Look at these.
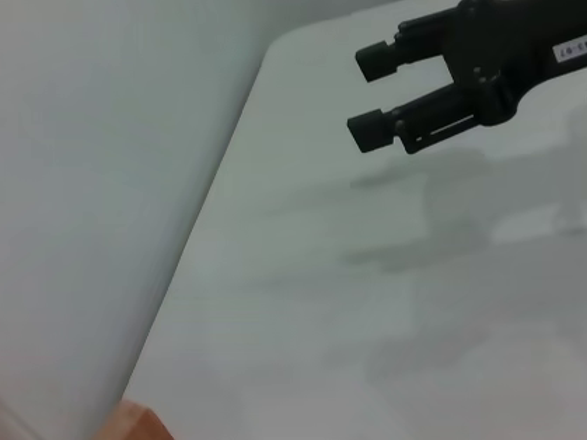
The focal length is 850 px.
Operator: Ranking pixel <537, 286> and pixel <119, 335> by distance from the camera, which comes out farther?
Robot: Pixel <119, 335>
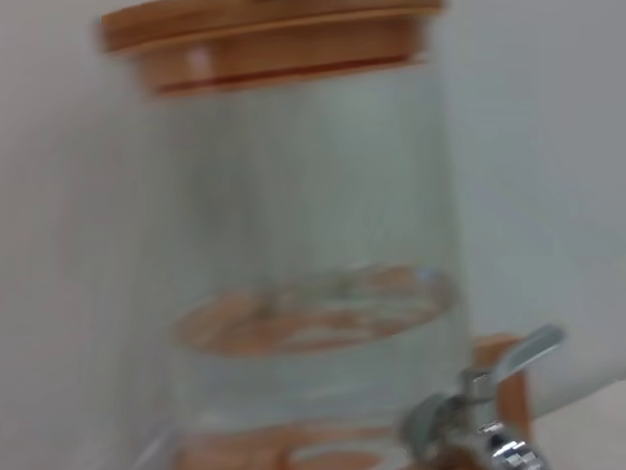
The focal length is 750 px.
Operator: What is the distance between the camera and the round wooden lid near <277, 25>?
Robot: ~28.0 cm
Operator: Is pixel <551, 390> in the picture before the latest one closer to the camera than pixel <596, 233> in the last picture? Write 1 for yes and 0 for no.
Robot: 1
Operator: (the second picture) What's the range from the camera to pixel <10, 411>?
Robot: ~40.9 cm
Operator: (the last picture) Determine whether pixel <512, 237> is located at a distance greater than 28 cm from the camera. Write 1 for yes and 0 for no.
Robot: 1
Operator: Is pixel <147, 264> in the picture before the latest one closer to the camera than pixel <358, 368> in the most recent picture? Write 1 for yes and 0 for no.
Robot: 0
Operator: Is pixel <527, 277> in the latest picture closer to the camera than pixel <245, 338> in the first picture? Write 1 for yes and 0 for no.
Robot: 0
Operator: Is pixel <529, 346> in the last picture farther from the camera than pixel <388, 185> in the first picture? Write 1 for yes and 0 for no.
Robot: 0
